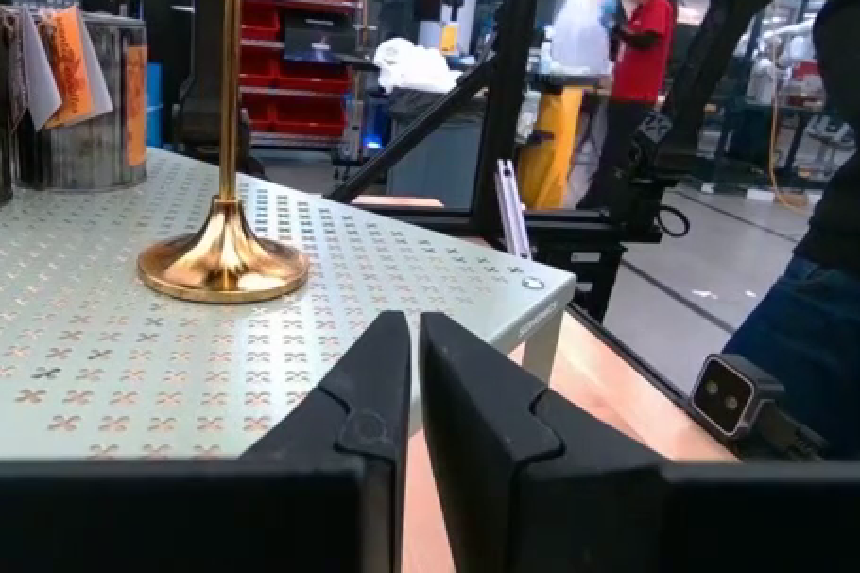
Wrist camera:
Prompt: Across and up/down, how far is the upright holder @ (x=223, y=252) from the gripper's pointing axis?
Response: Move the gripper 6.2 centimeters left and 2.8 centimeters down.

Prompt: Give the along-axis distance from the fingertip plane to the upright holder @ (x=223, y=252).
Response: The upright holder @ (x=223, y=252): 11.9 centimeters.

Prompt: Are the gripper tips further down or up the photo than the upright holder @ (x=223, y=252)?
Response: The gripper tips are further down in the photo.

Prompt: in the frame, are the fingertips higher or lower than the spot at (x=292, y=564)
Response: The fingertips are higher in the frame.

